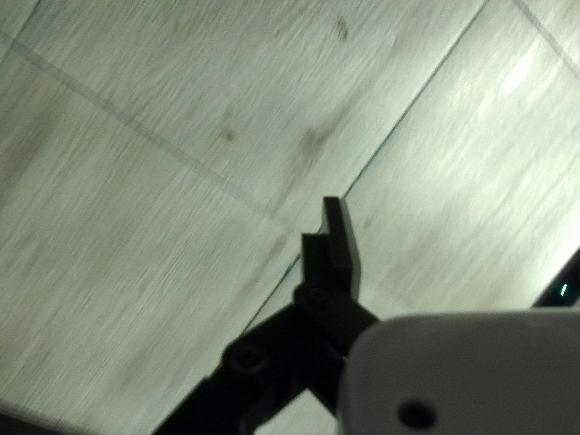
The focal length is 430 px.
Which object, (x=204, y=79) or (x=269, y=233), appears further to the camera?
(x=269, y=233)

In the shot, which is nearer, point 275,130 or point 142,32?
point 142,32

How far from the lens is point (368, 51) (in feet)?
1.35

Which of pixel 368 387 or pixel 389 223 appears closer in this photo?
pixel 368 387

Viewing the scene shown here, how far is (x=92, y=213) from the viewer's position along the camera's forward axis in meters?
0.40

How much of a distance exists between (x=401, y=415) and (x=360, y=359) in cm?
1.2

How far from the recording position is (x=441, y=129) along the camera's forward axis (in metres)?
0.46

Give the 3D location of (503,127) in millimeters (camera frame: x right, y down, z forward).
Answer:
(233, -98, 473)

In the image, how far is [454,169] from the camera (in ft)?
1.55

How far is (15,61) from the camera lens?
1.144 feet

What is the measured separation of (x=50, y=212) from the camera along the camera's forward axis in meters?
0.39

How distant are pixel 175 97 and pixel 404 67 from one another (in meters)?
0.22

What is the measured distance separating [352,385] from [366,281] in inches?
16.74

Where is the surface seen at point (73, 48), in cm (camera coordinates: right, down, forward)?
(-17.7, -13.8, 35.6)

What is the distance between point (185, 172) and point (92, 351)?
0.21 metres

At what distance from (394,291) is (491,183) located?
0.16 metres

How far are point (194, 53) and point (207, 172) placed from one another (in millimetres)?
105

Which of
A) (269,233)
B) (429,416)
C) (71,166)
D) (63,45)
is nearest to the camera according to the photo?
(429,416)

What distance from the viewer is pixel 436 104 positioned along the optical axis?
1.463 ft

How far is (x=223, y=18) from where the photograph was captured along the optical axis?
0.38 m

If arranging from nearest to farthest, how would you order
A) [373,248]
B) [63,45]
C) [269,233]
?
1. [63,45]
2. [269,233]
3. [373,248]

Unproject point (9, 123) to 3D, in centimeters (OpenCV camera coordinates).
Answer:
(-23.2, -7.8, 36.0)

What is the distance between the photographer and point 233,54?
1.264ft
